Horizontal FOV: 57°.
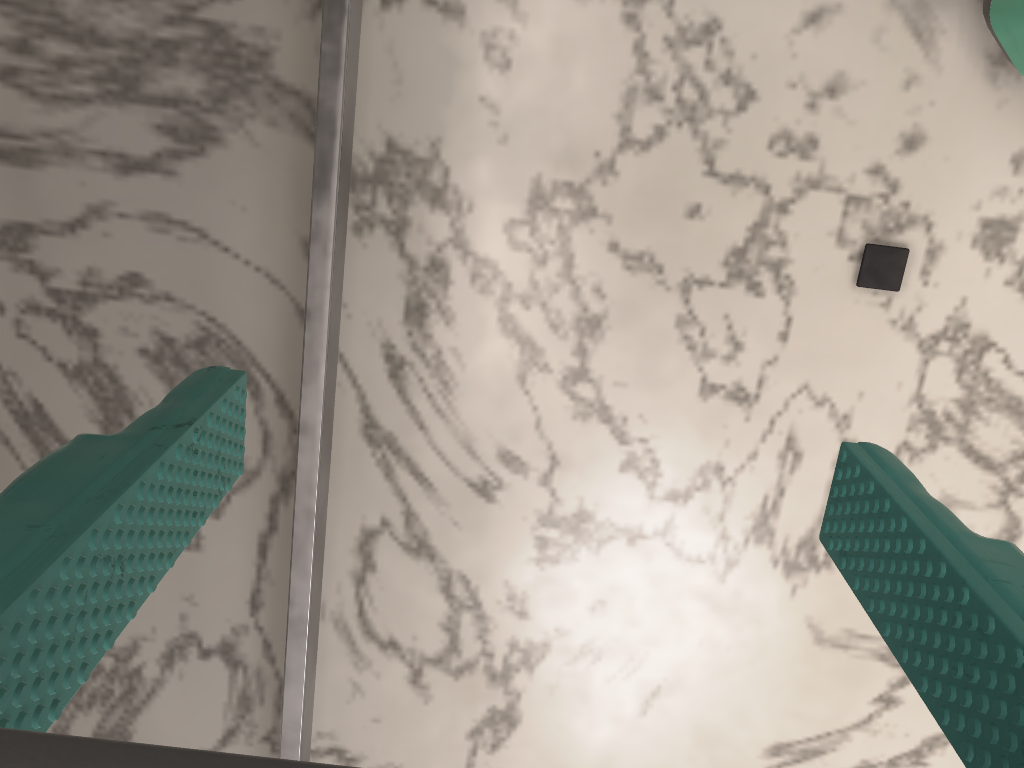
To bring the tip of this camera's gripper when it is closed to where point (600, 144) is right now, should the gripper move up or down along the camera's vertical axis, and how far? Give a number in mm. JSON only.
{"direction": "up", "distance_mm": 228}

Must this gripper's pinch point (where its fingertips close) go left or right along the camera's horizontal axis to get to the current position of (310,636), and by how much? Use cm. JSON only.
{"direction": "left", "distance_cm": 18.2}

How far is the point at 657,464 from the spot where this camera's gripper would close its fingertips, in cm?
73.1

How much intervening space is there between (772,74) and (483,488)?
464 millimetres

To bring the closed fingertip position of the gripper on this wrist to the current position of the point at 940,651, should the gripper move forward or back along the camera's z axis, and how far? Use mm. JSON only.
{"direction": "back", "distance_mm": 56}

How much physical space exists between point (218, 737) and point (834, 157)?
0.862 m

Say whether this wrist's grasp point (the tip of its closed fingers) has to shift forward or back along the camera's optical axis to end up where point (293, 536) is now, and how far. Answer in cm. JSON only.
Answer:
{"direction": "forward", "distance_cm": 57.9}

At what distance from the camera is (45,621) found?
120mm

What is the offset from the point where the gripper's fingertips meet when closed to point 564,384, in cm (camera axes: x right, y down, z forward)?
(4.4, -1.5, 69.3)

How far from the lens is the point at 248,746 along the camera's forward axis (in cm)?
102.9

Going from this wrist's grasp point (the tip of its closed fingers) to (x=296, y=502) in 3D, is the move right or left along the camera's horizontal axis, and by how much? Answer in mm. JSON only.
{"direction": "left", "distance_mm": 184}

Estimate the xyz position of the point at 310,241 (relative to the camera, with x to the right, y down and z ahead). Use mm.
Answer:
(-152, -108, 714)

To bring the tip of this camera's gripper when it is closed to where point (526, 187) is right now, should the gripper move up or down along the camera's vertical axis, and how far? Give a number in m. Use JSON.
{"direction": "up", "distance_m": 0.192}

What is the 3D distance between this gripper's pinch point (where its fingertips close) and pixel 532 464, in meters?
0.721

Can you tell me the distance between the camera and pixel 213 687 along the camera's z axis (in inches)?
39.65

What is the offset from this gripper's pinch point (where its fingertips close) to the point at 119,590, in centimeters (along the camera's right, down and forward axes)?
(-6.5, 1.5, -6.5)

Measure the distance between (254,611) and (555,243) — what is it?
0.491 m

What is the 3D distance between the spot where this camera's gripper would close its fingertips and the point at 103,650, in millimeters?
98

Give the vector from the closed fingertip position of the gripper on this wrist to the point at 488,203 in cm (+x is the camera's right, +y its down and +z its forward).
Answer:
(-2.7, -17.9, 64.4)

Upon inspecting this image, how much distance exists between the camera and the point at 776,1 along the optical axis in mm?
797
